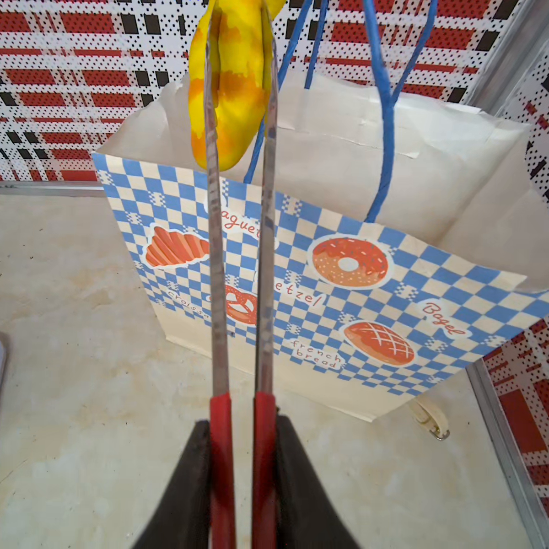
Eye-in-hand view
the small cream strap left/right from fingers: 23 cm right
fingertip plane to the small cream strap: 19 cm
